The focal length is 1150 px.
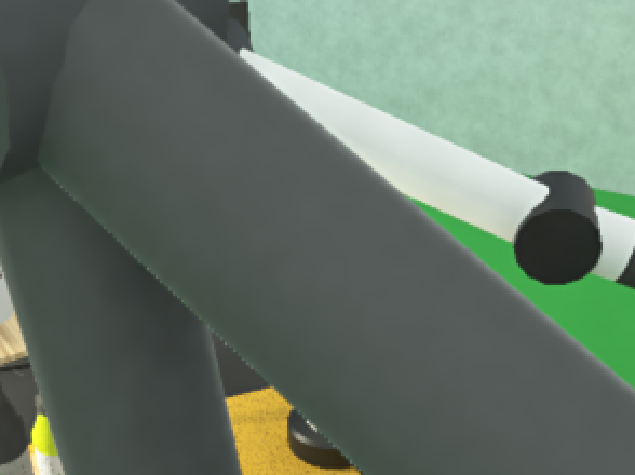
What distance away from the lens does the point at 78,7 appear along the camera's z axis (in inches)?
15.56

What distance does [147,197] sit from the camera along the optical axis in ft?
1.245

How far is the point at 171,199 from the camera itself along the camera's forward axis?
374mm

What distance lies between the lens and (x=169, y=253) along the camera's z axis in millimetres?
380
